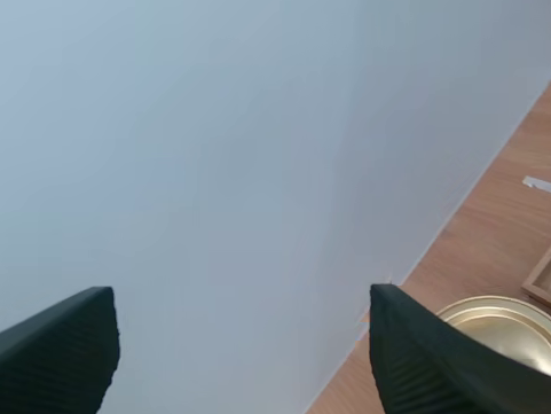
<question>Would you say the white wall at column 203, row 91 or the spot at column 462, row 104 is farther from the camera? Tell me briefly.</question>
<answer>That would be the spot at column 462, row 104.</answer>
<question>Checking: how far is the spot at column 222, row 110 from my camera right now? Round it. Tell me briefly.</question>
<answer>The depth is 41 cm.</answer>
<question>closest to cam between the spot at column 269, row 209 and the spot at column 363, row 244? Tell me briefly.</question>
<answer>The spot at column 269, row 209 is closer.</answer>
<question>Compare the depth of the spot at column 256, row 109 and the spot at column 264, row 409. Which is farther? Tell me briefly.</question>
<answer>The spot at column 264, row 409 is the more distant one.</answer>
<question>Camera distance of the spot at column 501, row 14? Round it. Tell me briefly.</question>
<answer>Estimated at 53 cm.</answer>
<question>The white wall at column 203, row 91 from the spot at column 264, row 409, distance? Round it. Tell me briefly.</question>
<answer>It comes to 41 cm.</answer>
<question>need distance the spot at column 501, row 14 to the spot at column 462, row 104
Round it. Tell me briefly.</question>
<answer>That's roughly 12 cm.</answer>
